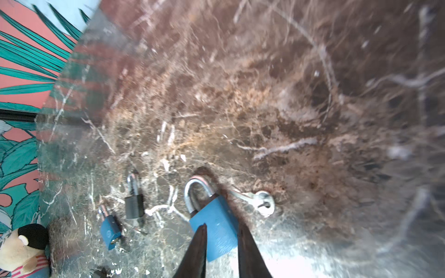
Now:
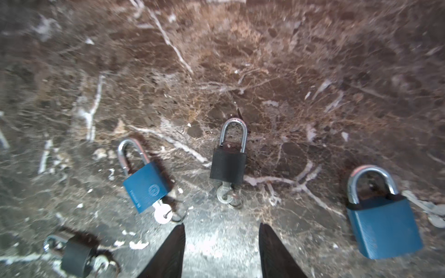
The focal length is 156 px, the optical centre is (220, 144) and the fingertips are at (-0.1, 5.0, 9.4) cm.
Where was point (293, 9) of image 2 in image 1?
[139, 87]
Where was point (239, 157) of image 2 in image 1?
[132, 199]
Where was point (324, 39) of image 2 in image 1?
[156, 94]
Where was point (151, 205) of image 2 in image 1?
[113, 243]
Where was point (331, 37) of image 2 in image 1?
[158, 90]
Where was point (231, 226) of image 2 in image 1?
[148, 249]
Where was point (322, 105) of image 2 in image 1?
[166, 141]
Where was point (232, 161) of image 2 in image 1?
[131, 203]
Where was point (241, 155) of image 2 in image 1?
[133, 197]
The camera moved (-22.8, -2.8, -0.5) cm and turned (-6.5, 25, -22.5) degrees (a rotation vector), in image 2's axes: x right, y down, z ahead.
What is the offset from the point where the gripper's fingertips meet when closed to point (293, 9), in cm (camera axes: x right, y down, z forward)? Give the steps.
Same point in image 1: (139, 87)
Lens distortion: small
Without the rotation = (139, 87) rotated by (6.5, -25, 22.5) degrees = (62, -21)
Disparity in x = 62 - 293 = -231 px
Pixels from centre = 62 - 220 = -158 px
Depth = (focal length * move right - pixels from centre * move ahead) / disparity = (156 * (-22.8) - (-158) * (-0.5)) / (-231) = (-3556.8 - 79) / (-231) = -3635.8 / (-231) = 15.7 cm
Right of the camera ~ 7.4 cm
Down from the camera ~ -12.7 cm
Offset = (right, down, depth) - fingertips = (7.4, -12.7, 15.7) - (-0.1, 5.0, 9.4) = (7.5, -17.7, 6.3) cm
Would the fingertips close on that exact spot? no
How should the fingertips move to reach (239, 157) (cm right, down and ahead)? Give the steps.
Same point in image 1: (132, 199)
Lens distortion: small
Without the rotation = (132, 199) rotated by (6.5, -25, 22.5) degrees = (-14, 130)
Disparity in x = -14 - 239 = -253 px
Pixels from centre = -14 - 220 = -234 px
Depth = (focal length * move right - pixels from centre * move ahead) / disparity = (156 * (-22.8) - (-234) * (-0.5)) / (-253) = (-3556.8 - 117) / (-253) = -3673.8 / (-253) = 14.5 cm
Right of the camera = (x - centre x) * depth / focal length = (239 - 220) * 14.5 / 156 = 1.8 cm
Down from the camera = (y - centre y) * depth / focal length = (157 - 144) * 14.5 / 156 = 1.2 cm
Offset = (right, down, depth) - fingertips = (1.8, 1.2, 14.5) - (-0.1, 5.0, 9.4) = (1.9, -3.8, 5.1) cm
Would the fingertips close on that exact spot? no
